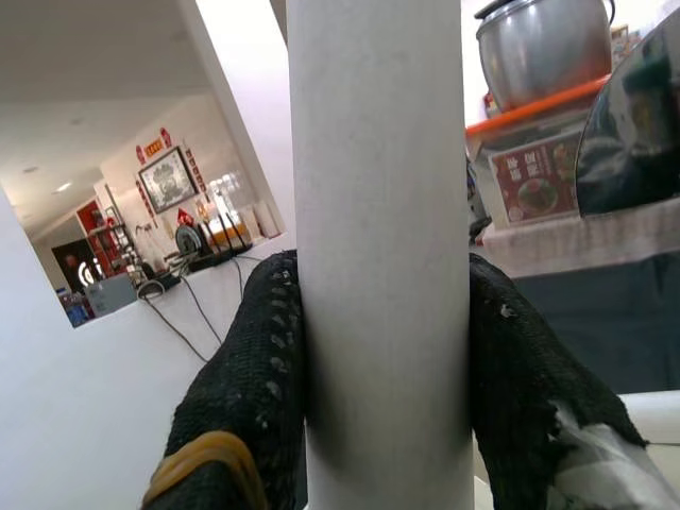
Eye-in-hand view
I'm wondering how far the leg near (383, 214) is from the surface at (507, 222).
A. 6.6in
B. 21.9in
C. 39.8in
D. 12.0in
C.
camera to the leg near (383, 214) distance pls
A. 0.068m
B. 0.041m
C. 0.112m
A.
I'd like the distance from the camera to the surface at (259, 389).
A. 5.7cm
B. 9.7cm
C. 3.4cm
A.
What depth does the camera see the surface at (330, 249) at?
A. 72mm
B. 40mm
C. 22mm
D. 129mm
A.
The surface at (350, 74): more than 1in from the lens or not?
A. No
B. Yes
B.
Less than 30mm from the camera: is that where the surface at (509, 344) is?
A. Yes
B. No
B.
